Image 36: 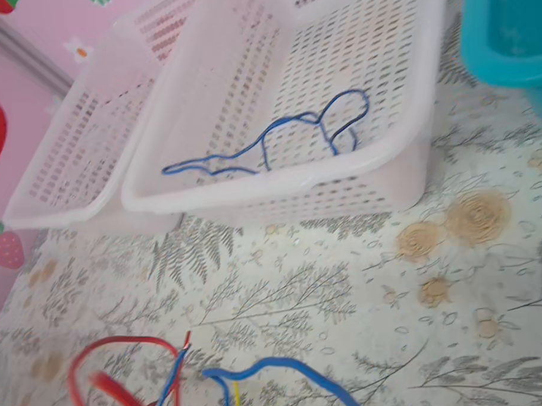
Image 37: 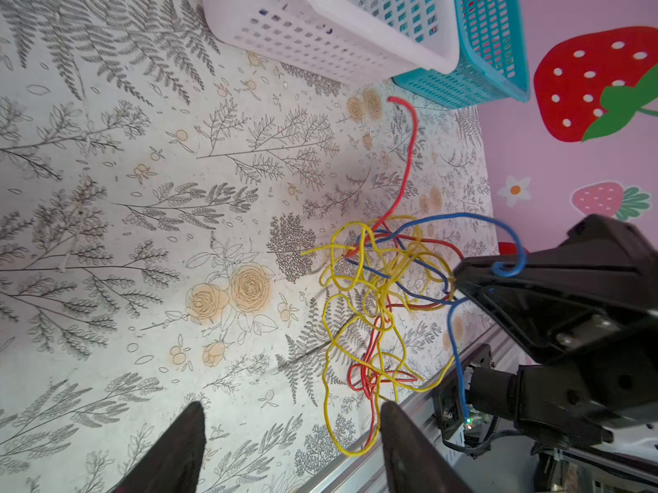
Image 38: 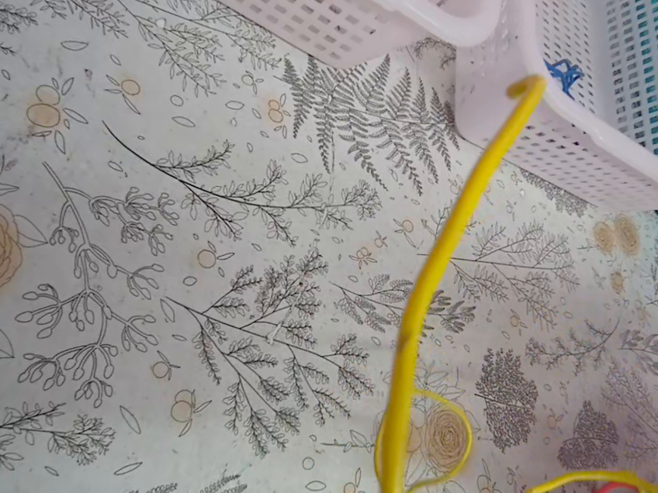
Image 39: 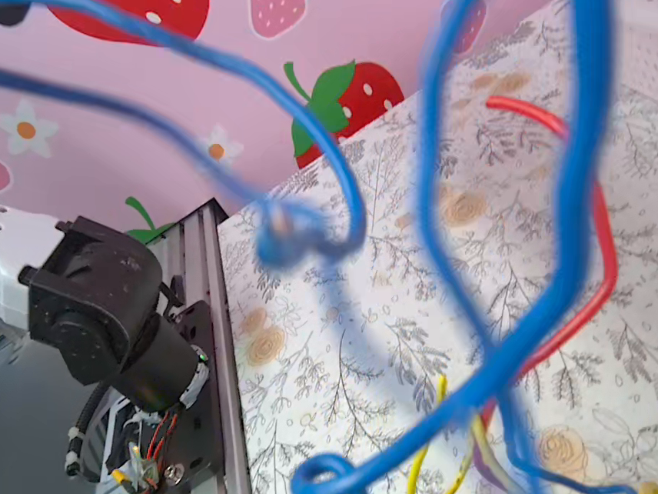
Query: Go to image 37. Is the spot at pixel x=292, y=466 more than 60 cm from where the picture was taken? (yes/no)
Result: No.
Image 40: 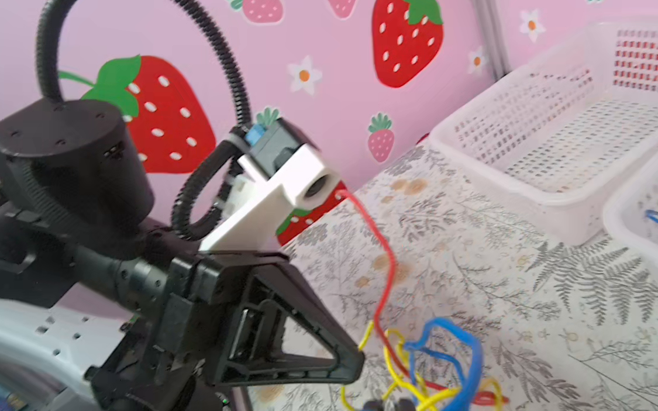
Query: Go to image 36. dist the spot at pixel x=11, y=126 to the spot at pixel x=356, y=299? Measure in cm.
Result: It comes to 77.4 cm.
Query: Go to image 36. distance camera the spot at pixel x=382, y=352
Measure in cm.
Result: 25.1 cm.
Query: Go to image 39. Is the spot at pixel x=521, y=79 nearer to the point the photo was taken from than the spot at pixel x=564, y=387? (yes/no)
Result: No.
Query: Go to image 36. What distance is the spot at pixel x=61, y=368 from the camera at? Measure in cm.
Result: 47.3 cm from the camera.
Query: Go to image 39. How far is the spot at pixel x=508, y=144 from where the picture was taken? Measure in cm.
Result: The depth is 47.0 cm.
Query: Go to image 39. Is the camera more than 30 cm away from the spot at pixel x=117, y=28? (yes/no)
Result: Yes.
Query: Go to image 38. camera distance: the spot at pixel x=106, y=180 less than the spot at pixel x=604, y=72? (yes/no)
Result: Yes.
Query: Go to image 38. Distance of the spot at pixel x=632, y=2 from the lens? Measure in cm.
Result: Around 50.3 cm.
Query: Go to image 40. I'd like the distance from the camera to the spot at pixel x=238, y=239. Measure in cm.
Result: It's about 24.4 cm away.
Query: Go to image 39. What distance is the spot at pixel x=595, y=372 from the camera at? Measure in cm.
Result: Roughly 27.7 cm.
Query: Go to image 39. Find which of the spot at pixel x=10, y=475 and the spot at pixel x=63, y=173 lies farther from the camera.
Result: The spot at pixel x=63, y=173 is further away.
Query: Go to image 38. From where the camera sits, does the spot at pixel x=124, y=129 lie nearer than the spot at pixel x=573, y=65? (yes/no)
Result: Yes.
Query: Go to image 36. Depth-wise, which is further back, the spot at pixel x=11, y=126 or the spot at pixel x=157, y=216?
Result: The spot at pixel x=11, y=126 is more distant.
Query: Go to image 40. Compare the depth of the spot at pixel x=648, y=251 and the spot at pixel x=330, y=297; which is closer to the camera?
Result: Going with the spot at pixel x=648, y=251.
